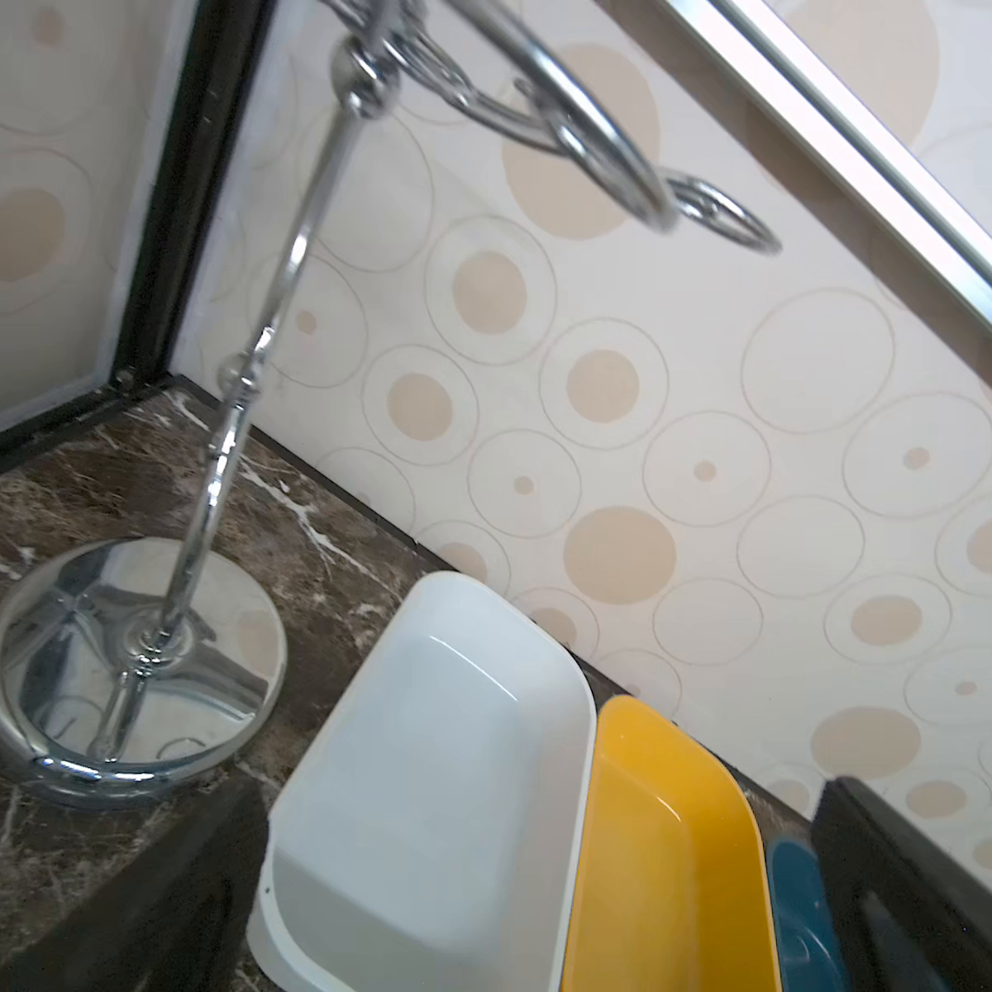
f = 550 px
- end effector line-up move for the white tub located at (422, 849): 2.7 inches left, then 9.8 inches down
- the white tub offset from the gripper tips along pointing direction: 5.9 inches
